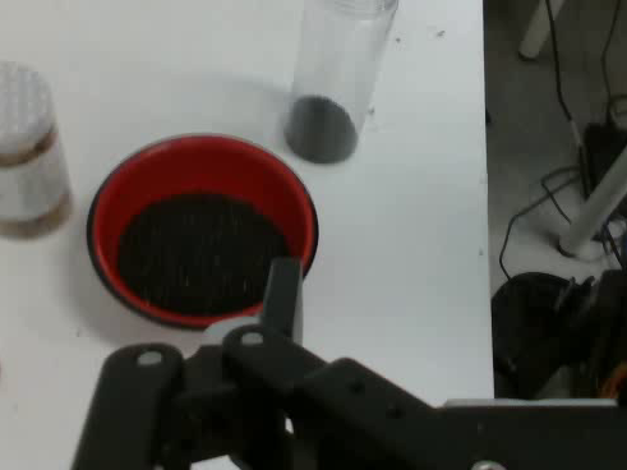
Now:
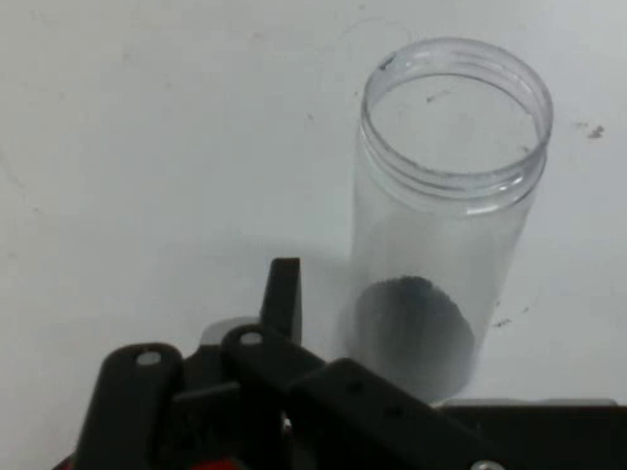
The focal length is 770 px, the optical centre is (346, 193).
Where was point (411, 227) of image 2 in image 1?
[333, 31]
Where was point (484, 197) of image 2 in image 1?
[368, 14]
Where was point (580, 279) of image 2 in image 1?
[421, 110]
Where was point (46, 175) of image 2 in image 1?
[91, 23]
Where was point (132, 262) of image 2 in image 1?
[151, 78]
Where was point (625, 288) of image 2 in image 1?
[445, 116]
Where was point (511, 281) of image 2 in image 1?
[381, 108]
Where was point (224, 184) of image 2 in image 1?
[208, 40]
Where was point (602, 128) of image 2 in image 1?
[443, 31]
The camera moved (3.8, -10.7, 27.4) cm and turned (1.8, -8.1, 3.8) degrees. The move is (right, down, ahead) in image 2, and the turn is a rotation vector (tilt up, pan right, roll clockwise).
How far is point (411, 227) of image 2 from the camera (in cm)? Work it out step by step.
In image 1: (333, 31)
Lens distortion: small
Without the rotation = (333, 31) rotated by (-1.8, 8.1, -3.8) degrees = (432, 53)
Shift in y = 53 - 227 = -174 px
Pixels from centre = 53 - 193 = -140 px
Depth = (focal length × move down - pixels from centre × move ahead) / shift = (770 × (-10.7) - (-140) × 27.4) / (-174) = (-8239 - (-3836)) / (-174) = -4403 / (-174) = 25.3 cm
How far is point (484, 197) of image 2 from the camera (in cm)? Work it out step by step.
In image 1: (368, 14)
Lens distortion: small
Without the rotation = (368, 14) rotated by (-1.8, 8.1, -3.8) degrees = (466, 32)
Shift in y = 32 - 197 = -165 px
Pixels from centre = 32 - 193 = -161 px
Depth = (focal length × move down - pixels from centre × move ahead) / shift = (770 × (-10.7) - (-161) × 27.4) / (-165) = (-8239 - (-4411.4)) / (-165) = -3827.6 / (-165) = 23.2 cm
